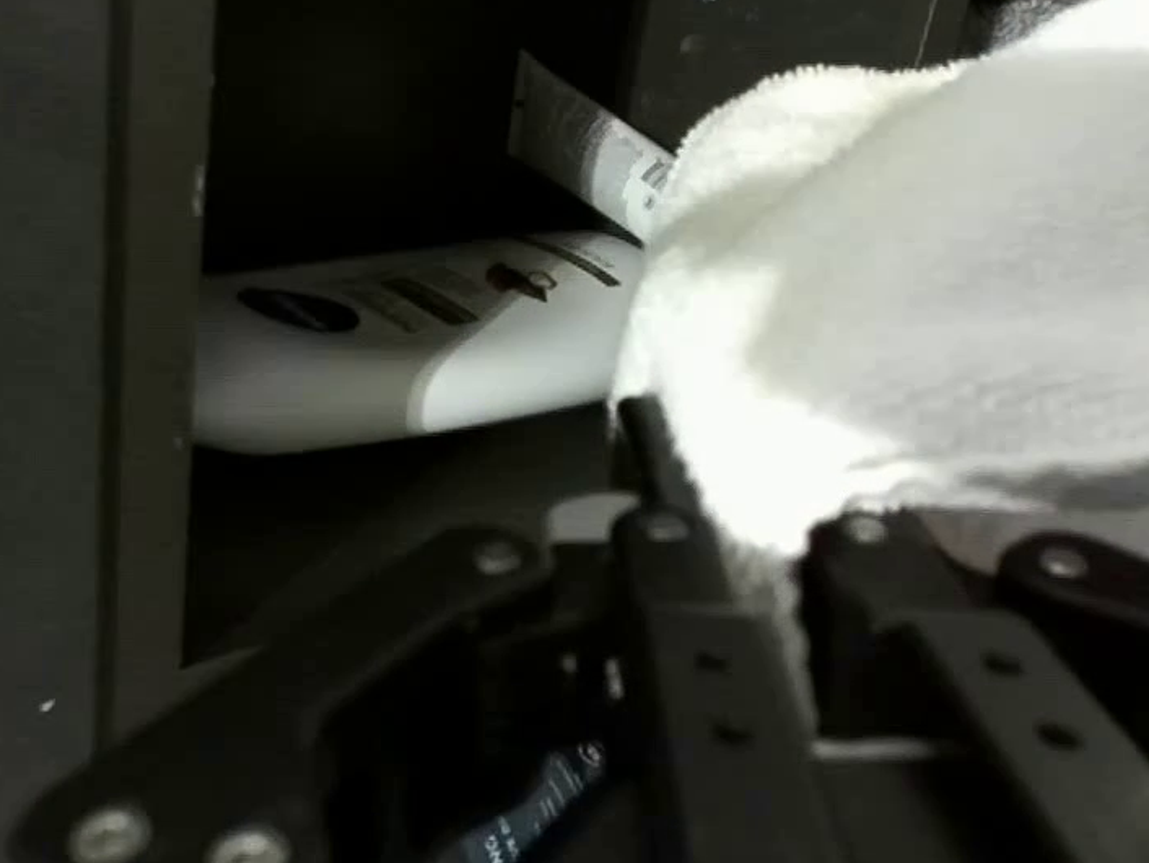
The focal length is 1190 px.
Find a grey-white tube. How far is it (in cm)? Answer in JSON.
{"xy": [589, 147], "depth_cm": 44.4}
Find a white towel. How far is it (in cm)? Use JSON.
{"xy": [1104, 280], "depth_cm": 14.2}
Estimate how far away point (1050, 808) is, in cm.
7.9
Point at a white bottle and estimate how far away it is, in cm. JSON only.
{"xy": [422, 342], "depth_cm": 36.8}
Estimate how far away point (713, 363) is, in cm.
15.4
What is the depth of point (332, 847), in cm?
9.8
